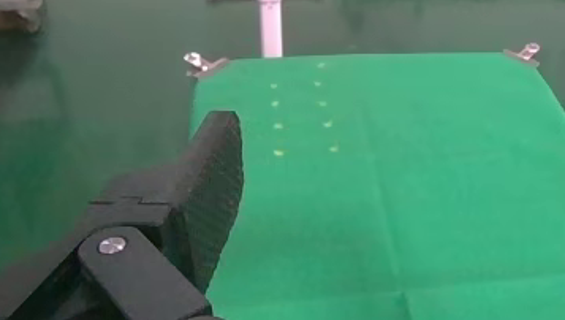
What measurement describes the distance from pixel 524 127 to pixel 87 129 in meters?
1.189

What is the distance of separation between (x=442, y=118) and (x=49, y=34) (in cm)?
157.3

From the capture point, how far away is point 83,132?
183.9 centimetres

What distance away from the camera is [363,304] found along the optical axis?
77.8 centimetres

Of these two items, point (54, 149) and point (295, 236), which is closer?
point (295, 236)

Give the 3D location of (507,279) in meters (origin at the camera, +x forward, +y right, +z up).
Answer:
(0.779, 0.259, -0.140)

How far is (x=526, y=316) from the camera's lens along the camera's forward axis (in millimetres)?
736

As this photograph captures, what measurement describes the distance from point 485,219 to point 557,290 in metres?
0.137

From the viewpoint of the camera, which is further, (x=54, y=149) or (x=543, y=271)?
(x=54, y=149)

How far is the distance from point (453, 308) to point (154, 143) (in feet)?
3.750

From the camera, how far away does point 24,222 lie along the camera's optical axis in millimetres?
1599

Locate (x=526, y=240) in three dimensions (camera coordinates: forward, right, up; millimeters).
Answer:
(824, 299, -100)

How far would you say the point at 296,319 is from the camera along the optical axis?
0.775 meters

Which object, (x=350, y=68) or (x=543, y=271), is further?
(x=350, y=68)

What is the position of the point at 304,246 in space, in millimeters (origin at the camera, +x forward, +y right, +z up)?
(858, 30, -103)

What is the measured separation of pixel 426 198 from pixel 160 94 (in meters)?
1.171

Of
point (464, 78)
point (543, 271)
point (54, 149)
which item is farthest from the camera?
point (54, 149)

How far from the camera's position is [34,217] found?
160.7cm

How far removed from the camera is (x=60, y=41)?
2.214 m

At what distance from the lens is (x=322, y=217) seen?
895 millimetres

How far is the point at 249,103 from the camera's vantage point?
1.120m

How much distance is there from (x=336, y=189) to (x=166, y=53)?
50.68 inches

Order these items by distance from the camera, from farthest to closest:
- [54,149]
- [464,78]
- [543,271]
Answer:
[54,149] → [464,78] → [543,271]
